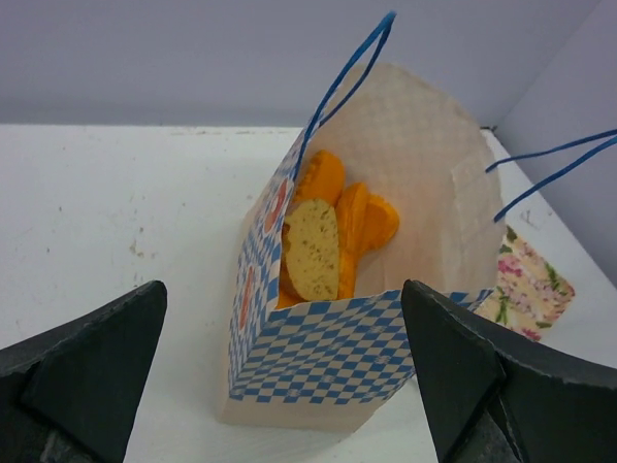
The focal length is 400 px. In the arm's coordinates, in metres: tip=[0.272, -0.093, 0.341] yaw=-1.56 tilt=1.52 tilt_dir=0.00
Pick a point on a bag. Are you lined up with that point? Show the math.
Bag: pixel (310, 365)
Spot straight below the gripper: (212, 444)
Error right in the image ≈ 0.053 m
Error up in the image ≈ 0.028 m
Image right, in the arm's axes = (cos(yaw), sin(yaw)) = (cos(-1.56), sin(-1.56)) = (0.011, -1.000)
Image up, in the arm's axes = (-sin(yaw), cos(yaw)) = (1.000, 0.011)
Move = error right × image right + error up × image up = 0.053 × (0.011, -1.000) + 0.028 × (1.000, 0.011) = (0.029, -0.053) m
Target = tip + move = (0.272, -0.093) + (0.029, -0.053) = (0.301, -0.146) m
Length of the move = √(0.029² + (-0.053)²) = 0.060 m
Lined up (within 0.02 m)? 0.060 ≥ 0.02, so no
